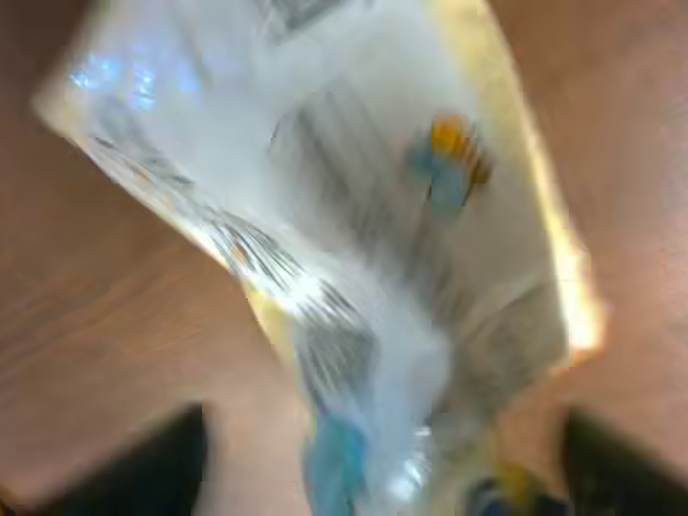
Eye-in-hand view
the spot at <366, 86> z distance from camera (m): 0.128
farther from viewpoint the spot at <546, 109> vs the spot at <406, 234>: spot at <406, 234>
camera-nearest of the spot at <519, 106> and the spot at <541, 298>: spot at <519, 106>
the spot at <480, 129> depth estimate (m): 0.124
the spot at <665, 359> camera depth (m): 0.140
3D distance between the spot at <541, 298> and the spot at <546, 109> (m): 0.057
